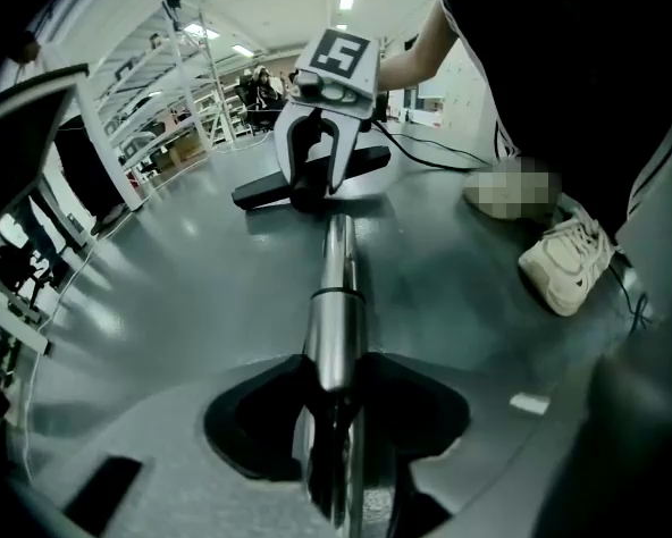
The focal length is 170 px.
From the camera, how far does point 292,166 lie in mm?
189

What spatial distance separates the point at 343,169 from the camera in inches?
7.20

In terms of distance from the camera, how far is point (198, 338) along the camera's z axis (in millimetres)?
140

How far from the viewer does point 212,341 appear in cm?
13.9

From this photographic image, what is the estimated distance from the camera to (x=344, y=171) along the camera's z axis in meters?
0.18

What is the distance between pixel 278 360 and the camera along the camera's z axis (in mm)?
131

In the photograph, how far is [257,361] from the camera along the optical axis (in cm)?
12.7
